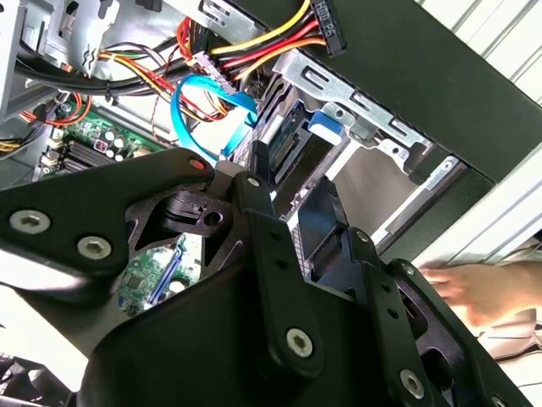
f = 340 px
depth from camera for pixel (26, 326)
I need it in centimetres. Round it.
Maybe 6 cm.
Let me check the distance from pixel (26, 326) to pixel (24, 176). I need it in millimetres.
Around 327 mm, point to point.
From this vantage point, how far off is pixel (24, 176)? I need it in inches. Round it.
Estimated at 13 in.
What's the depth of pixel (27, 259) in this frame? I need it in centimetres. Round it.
About 6 cm.
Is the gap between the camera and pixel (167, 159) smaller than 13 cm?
Yes.
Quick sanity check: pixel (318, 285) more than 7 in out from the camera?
No.
